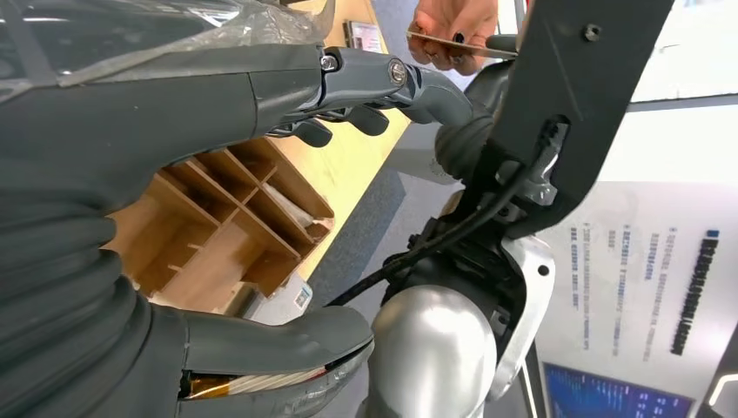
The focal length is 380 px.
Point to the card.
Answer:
(448, 44)

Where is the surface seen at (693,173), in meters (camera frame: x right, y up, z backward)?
(1.744, 0.206, -2.007)

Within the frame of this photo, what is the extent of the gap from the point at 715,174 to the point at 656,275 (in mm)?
709

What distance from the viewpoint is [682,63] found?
93.02 inches

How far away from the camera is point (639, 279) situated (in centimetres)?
239.8

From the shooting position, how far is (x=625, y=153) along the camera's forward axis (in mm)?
2260

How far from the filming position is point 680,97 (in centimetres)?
244.6

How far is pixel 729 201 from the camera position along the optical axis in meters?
1.973

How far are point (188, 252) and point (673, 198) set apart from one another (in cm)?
252.5

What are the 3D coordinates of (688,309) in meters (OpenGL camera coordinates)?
(2.046, -0.625, -2.386)

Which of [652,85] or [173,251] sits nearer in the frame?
[173,251]

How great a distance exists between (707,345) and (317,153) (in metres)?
3.164

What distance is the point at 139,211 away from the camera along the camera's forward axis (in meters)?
0.328

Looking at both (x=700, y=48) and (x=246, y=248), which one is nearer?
(x=246, y=248)

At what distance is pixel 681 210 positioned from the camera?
207.7 centimetres

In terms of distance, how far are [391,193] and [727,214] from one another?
1.851 m

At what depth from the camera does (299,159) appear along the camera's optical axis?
1.639 feet

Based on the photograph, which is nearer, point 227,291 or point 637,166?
point 227,291
